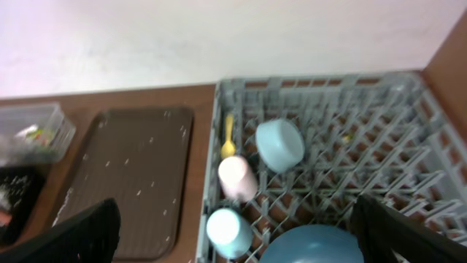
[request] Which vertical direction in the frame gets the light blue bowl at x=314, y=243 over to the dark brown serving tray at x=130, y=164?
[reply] up
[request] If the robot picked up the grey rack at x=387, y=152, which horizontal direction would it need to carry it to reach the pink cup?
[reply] left
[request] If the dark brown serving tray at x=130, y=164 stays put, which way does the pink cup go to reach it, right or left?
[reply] left
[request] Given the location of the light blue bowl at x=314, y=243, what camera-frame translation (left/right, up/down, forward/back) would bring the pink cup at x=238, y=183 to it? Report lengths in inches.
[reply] 4.4 to the right / 2.8 down / 3.4 back
